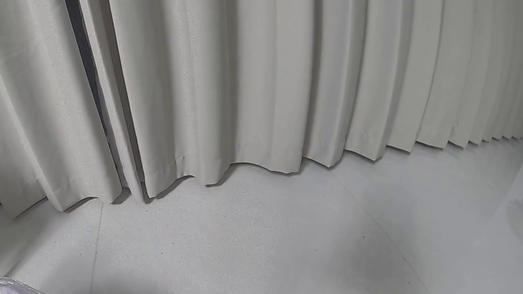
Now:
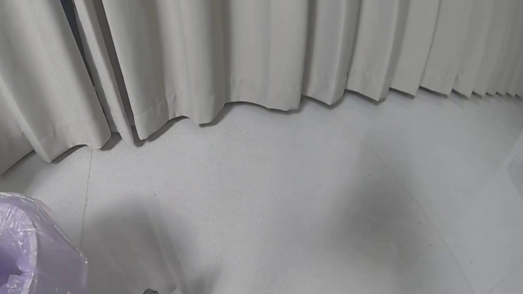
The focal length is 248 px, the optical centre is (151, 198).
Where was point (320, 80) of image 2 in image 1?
[320, 141]
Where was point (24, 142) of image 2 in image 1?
[38, 189]
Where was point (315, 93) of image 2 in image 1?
[315, 155]
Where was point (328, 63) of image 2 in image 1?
[328, 127]
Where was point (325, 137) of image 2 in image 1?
[323, 199]
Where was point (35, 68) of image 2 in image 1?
[55, 124]
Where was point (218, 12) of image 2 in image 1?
[227, 82]
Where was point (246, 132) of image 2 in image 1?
[249, 194]
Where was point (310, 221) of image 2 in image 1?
[305, 284]
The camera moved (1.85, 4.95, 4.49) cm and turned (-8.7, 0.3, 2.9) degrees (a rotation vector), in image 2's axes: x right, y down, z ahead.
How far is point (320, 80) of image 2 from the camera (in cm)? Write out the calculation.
In image 1: (320, 141)
Lens distortion: too large to triangulate
Estimated depth ≈ 62.3 cm
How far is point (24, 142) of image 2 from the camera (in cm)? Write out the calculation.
In image 1: (38, 189)
Lens distortion: too large to triangulate
Estimated depth ≈ 79.9 cm
